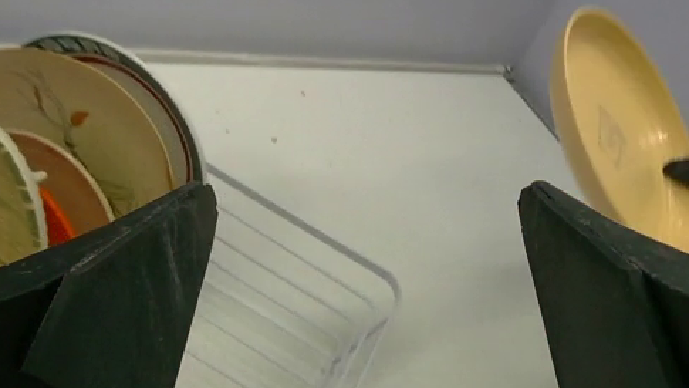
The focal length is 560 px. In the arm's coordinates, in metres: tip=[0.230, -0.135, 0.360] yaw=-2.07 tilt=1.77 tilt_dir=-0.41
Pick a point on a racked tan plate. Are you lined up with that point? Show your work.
Racked tan plate: pixel (39, 93)
Spot straight below the gripper: below the image
Error right in the image ≈ -0.185 m
Error up in the image ≈ 0.225 m
Image right, in the arm's axes = (cos(yaw), sin(yaw)) = (cos(-2.07), sin(-2.07)) = (-0.479, -0.878)
Image up, in the arm's axes = (-sin(yaw), cos(yaw)) = (0.878, -0.479)
Move = error right × image right + error up × image up = -0.185 × (-0.479, -0.878) + 0.225 × (0.878, -0.479) = (0.286, 0.055) m
Target = tip + move = (0.230, -0.135) + (0.286, 0.055) = (0.516, -0.080) m
Length of the move = √(0.286² + 0.055²) = 0.291 m
Lined up (within 0.02 m)? 0.291 ≥ 0.02, so no
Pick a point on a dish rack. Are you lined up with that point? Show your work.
Dish rack: pixel (294, 310)
Spot straight below the gripper: below the image
Error right in the image ≈ 0.055 m
Error up in the image ≈ 0.196 m
Image right, in the arm's axes = (cos(yaw), sin(yaw)) = (cos(-2.07), sin(-2.07)) = (-0.479, -0.878)
Image up, in the arm's axes = (-sin(yaw), cos(yaw)) = (0.878, -0.479)
Move = error right × image right + error up × image up = 0.055 × (-0.479, -0.878) + 0.196 × (0.878, -0.479) = (0.146, -0.142) m
Target = tip + move = (0.230, -0.135) + (0.146, -0.142) = (0.376, -0.277) m
Length of the move = √(0.146² + (-0.142)²) = 0.204 m
Lined up (within 0.02 m)? 0.204 ≥ 0.02, so no
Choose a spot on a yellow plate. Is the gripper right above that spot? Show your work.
Yellow plate: pixel (620, 125)
Spot straight below the gripper: below the image
Error right in the image ≈ 0.246 m
Error up in the image ≈ 0.250 m
Image right, in the arm's axes = (cos(yaw), sin(yaw)) = (cos(-2.07), sin(-2.07)) = (-0.479, -0.878)
Image up, in the arm's axes = (-sin(yaw), cos(yaw)) = (0.878, -0.479)
Move = error right × image right + error up × image up = 0.246 × (-0.479, -0.878) + 0.250 × (0.878, -0.479) = (0.102, -0.336) m
Target = tip + move = (0.230, -0.135) + (0.102, -0.336) = (0.332, -0.471) m
Length of the move = √(0.102² + (-0.336)²) = 0.351 m
Lined up (within 0.02 m)? 0.351 ≥ 0.02, so no
